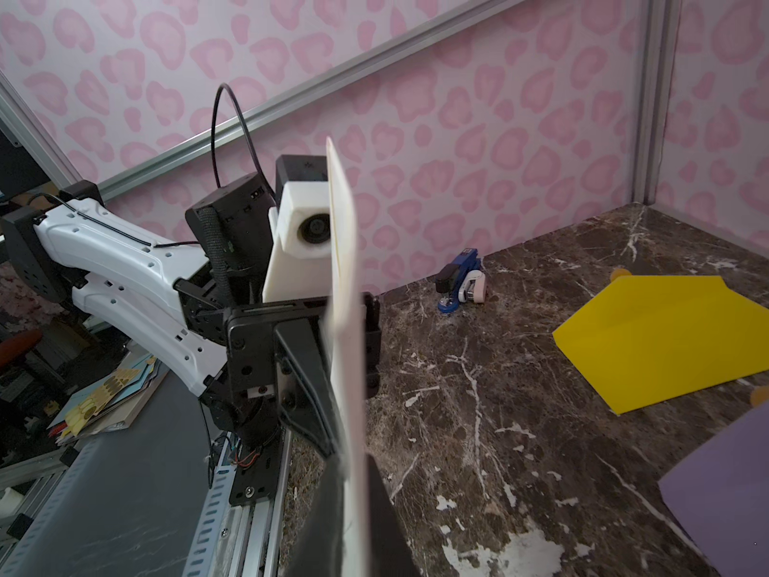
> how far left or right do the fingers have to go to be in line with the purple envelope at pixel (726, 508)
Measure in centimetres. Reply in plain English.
In the left-right direction, the purple envelope at pixel (726, 508) is displaced from the claw by 32.3cm to the right.
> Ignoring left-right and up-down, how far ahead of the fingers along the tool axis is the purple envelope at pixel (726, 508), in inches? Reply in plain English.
The gripper's remaining advance to be level with the purple envelope at pixel (726, 508) is 4.3in.
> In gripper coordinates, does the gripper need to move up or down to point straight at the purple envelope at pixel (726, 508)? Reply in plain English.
In the gripper's frame, pointing straight at the purple envelope at pixel (726, 508) requires the gripper to move down.
